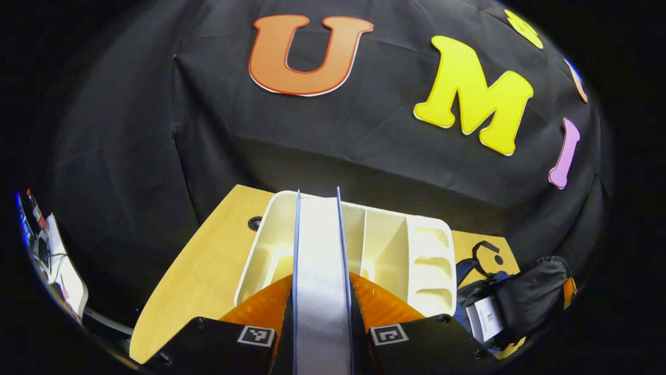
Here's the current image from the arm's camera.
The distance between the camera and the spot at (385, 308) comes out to 82 mm.
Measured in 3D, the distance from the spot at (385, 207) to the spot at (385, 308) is 544 mm.
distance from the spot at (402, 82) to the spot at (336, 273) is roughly 489 mm
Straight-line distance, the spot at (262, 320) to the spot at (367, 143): 488 mm.
